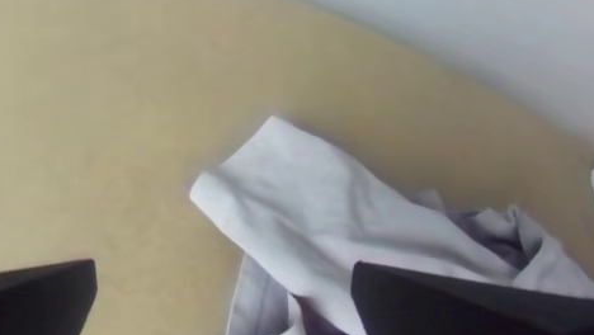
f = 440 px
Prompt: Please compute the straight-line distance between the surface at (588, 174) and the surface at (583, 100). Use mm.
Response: 314

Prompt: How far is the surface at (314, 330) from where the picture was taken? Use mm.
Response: 242

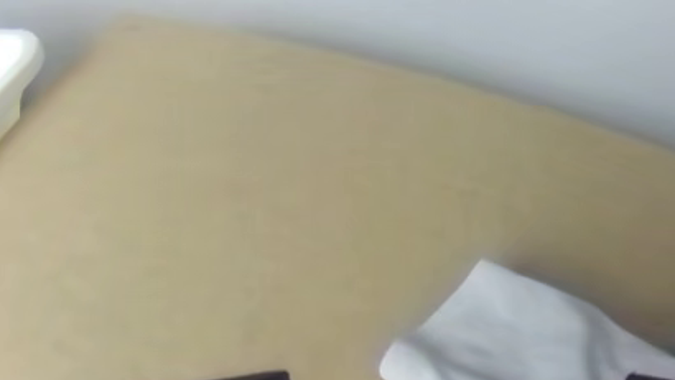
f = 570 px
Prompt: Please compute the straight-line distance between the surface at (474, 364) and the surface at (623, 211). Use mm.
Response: 210

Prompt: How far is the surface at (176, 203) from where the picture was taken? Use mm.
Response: 331

